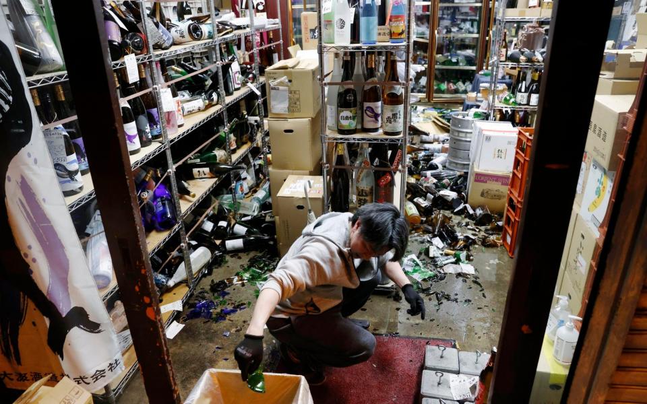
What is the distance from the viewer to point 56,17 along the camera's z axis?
2.29 ft

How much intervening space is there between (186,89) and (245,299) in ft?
5.61

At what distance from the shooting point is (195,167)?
3.37 m

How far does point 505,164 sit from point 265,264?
2.23m

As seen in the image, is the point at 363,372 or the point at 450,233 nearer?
the point at 363,372

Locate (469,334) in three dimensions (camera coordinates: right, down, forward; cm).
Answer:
(86, 78, 256)

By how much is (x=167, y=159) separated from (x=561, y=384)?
232 centimetres

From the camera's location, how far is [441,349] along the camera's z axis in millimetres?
2205

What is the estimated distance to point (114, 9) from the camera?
2332 millimetres

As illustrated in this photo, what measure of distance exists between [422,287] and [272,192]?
139 cm

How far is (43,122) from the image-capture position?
1960mm

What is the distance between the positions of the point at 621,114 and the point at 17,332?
7.69 ft

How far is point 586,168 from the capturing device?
214cm

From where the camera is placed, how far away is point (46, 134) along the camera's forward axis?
71.6 inches

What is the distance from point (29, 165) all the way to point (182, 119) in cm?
171

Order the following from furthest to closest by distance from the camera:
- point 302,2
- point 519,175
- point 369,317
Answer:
point 302,2 > point 519,175 > point 369,317

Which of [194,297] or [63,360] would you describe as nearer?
[63,360]

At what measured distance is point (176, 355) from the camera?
2.48 m

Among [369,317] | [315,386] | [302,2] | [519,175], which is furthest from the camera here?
[302,2]

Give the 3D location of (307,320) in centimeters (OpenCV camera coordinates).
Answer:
(-8, 57, 211)

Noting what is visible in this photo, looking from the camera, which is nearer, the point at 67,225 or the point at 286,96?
the point at 67,225

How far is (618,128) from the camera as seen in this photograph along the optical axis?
174 cm

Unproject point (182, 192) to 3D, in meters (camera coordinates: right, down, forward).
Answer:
(-0.98, -0.06, 3.04)
